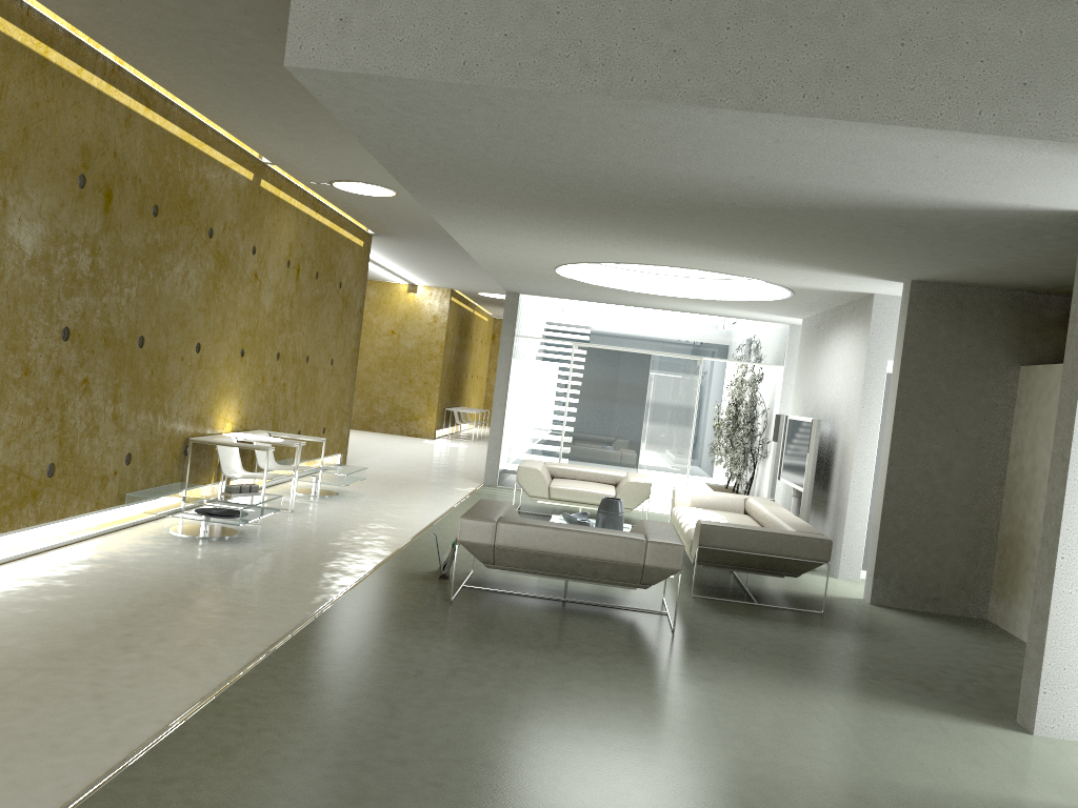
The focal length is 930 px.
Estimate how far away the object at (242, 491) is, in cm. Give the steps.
Endpoints: (224, 491), (260, 488)
Physical span ≈ 29.9 cm
Apparent span = √((260 − 224)² + (491 − 488)²) = 36 px
Depth = focal length × physical span / apparent span = 930 × 29.9 / 36 = 772.4 cm
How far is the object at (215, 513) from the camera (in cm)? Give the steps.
Endpoints: (194, 509), (241, 513)
Physical span ≈ 36.5 cm
Apparent span = √((241 − 194)² + (513 − 509)²) = 47 px
Depth = focal length × physical span / apparent span = 930 × 36.5 / 47 = 722.2 cm
